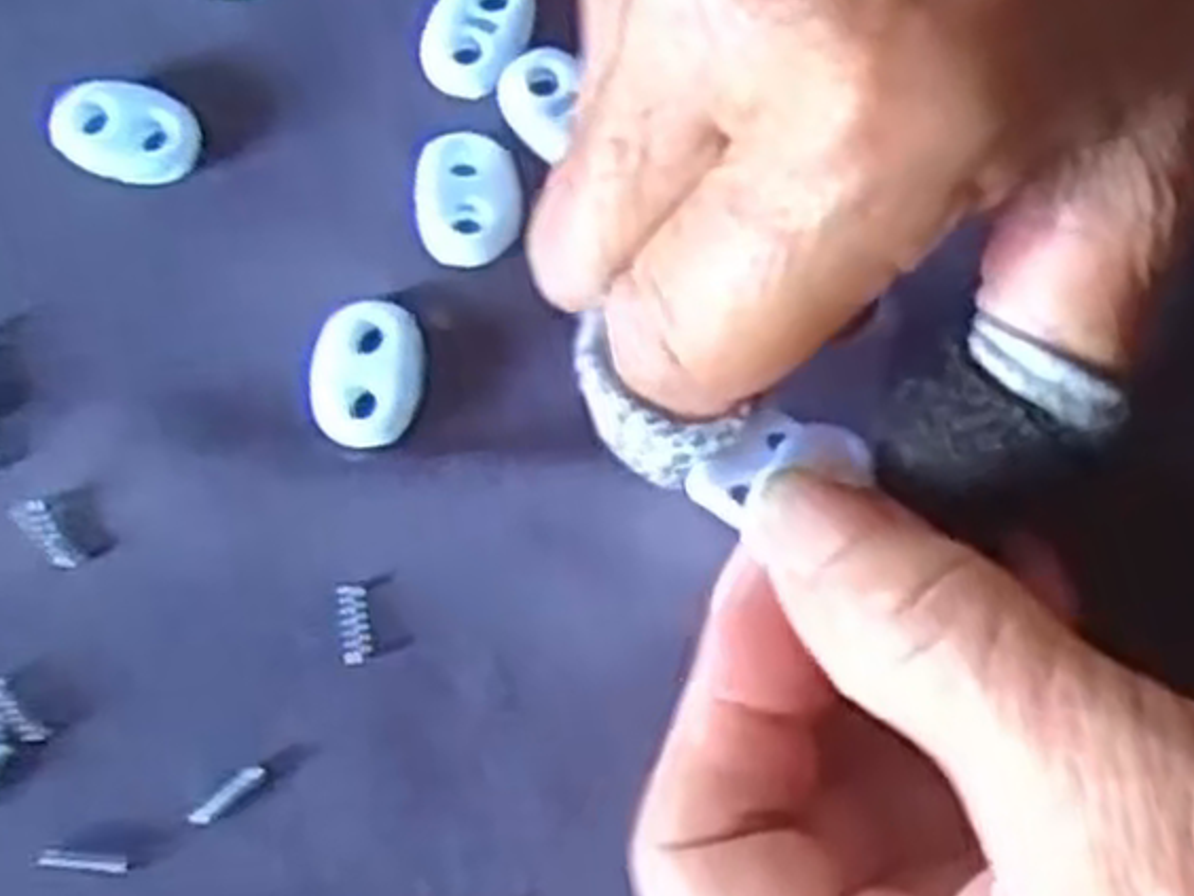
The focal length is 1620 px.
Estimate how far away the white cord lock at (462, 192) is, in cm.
25.4
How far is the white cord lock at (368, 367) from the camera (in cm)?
24.7
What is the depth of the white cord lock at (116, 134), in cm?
25.8
